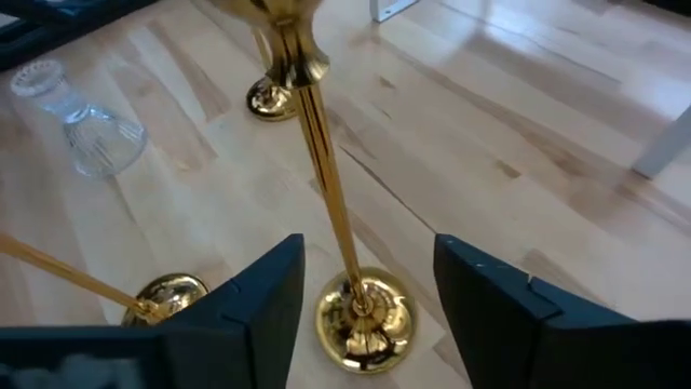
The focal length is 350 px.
Checking: how far is the point at (x=680, y=195) from my camera right now? Use mm. No need to be exact. 250 millimeters
I'd like the distance from the camera to the point at (x=31, y=185). Use mm. No need to be exact. 331 millimeters
Estimate the depth separation of the point at (x=162, y=299) relative to the point at (x=274, y=323). Use mm. No need to be exact. 170 millimeters
Would you say the point at (x=66, y=178) sits under 600 millimeters away from the camera? Reply YES or NO. YES
camera to the point at (x=105, y=39) distance pls
Use mm. No need to be exact. 457 millimeters
At what distance from the camera does the point at (x=307, y=277) appear? Use mm. No need to be exact. 250 millimeters
